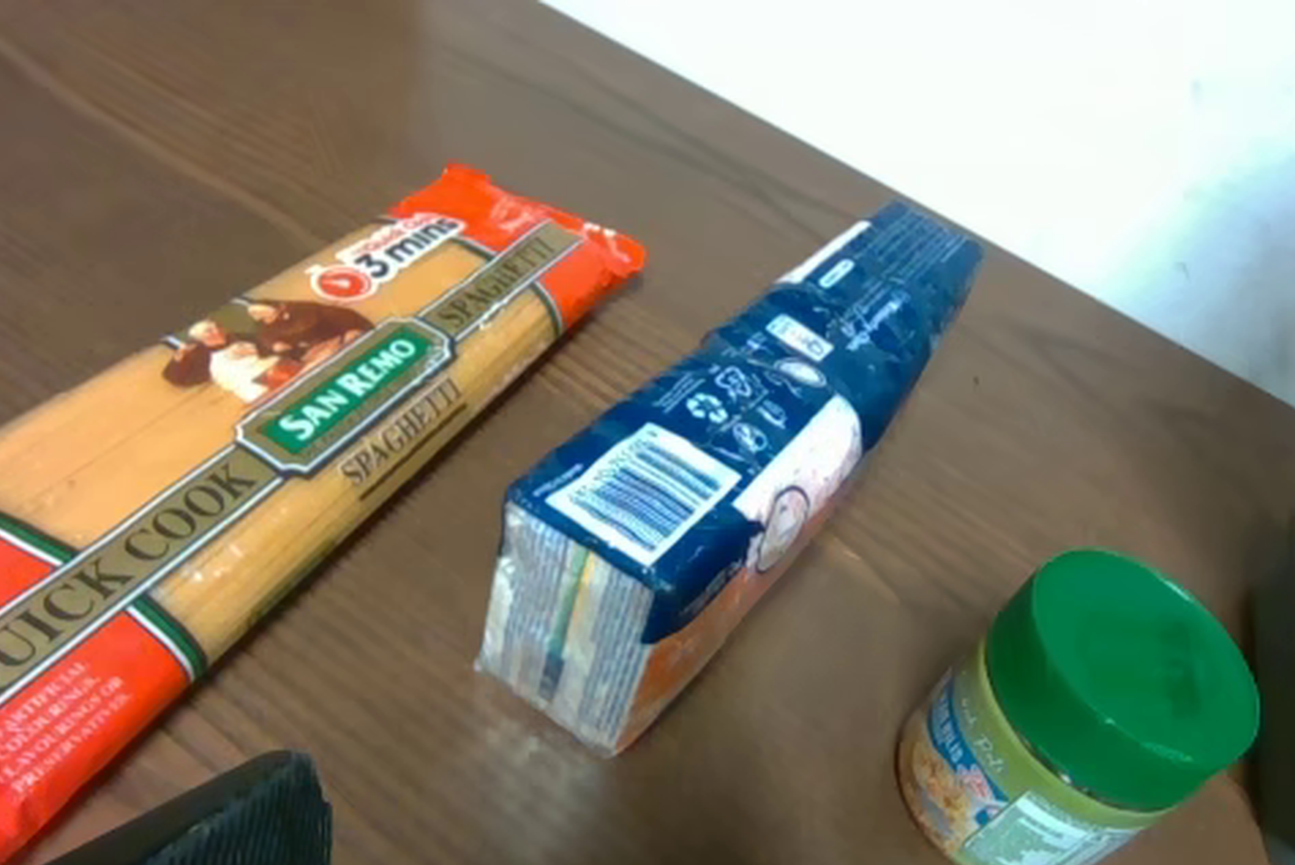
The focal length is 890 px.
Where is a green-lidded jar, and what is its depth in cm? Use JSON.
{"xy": [1089, 719], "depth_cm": 21.1}
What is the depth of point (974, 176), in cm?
56.9
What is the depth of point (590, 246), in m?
0.374
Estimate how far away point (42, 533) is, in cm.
20.9
